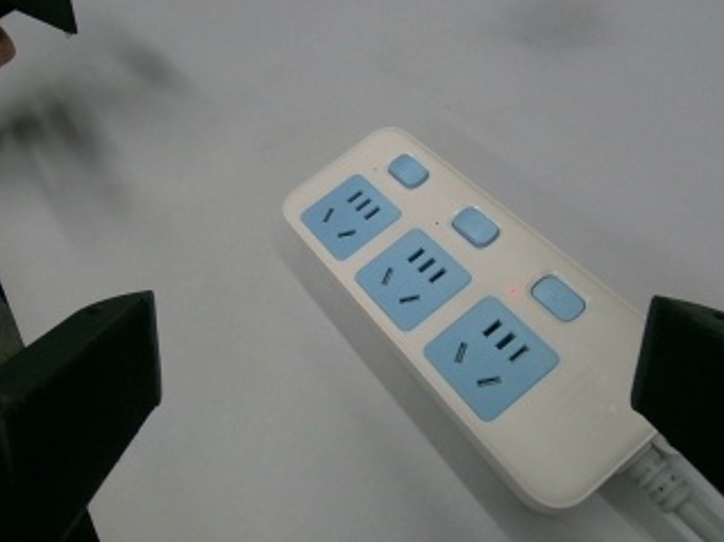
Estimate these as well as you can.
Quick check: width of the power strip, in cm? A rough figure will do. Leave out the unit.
7
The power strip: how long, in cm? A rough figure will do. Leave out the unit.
16
